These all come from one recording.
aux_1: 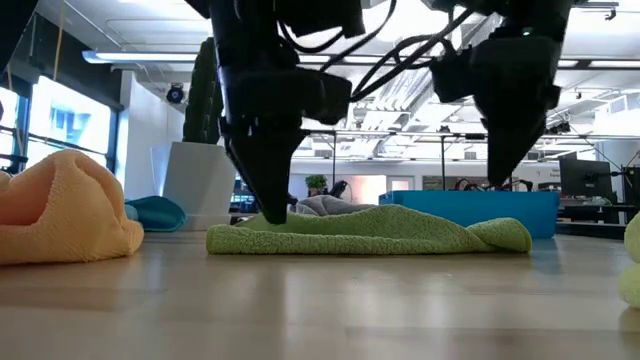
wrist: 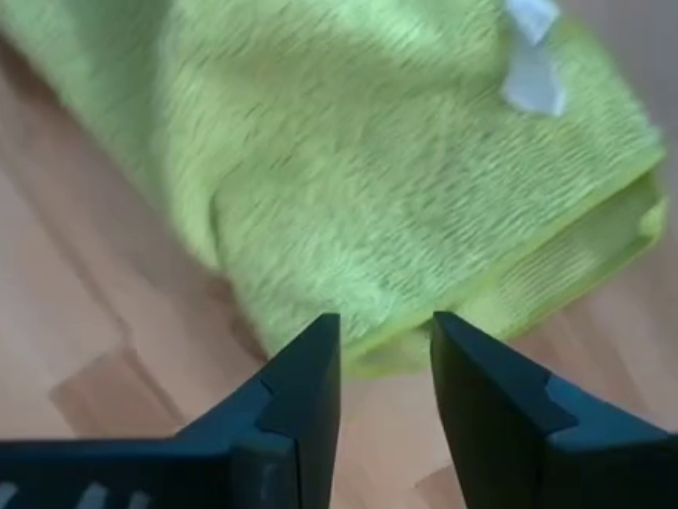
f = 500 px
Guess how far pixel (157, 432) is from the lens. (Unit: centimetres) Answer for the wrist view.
Somewhere near 18.7 centimetres.
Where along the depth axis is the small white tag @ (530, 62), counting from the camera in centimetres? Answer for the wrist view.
16.0 centimetres.
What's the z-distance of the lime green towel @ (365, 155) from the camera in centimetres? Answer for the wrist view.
16.9 centimetres or so.
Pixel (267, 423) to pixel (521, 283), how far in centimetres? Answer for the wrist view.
Best guess: 13.0 centimetres.
